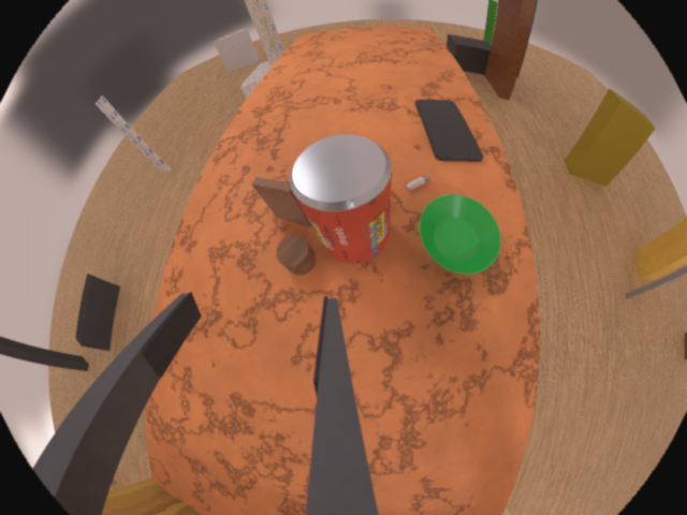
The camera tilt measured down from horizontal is 67 degrees.
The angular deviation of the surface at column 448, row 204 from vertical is 43 degrees.
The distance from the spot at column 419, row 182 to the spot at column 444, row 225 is 6.2 centimetres.
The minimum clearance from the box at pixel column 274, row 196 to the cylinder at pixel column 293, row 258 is 2.4 centimetres.
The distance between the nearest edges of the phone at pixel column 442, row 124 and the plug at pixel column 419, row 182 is 3.6 centimetres.
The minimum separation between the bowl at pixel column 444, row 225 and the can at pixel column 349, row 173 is 2.9 centimetres.
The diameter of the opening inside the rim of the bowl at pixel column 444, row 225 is 8.7 centimetres.
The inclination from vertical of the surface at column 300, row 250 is 90 degrees.
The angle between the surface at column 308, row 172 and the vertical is 90 degrees.
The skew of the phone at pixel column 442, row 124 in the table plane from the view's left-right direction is 90 degrees.
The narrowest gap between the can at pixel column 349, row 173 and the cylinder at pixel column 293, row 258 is 1.3 centimetres.
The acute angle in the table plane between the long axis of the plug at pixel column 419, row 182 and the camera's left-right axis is 29 degrees.
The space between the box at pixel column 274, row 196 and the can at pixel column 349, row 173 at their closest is 1.4 centimetres.
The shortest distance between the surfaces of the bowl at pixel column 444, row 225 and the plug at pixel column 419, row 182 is 3.9 centimetres.
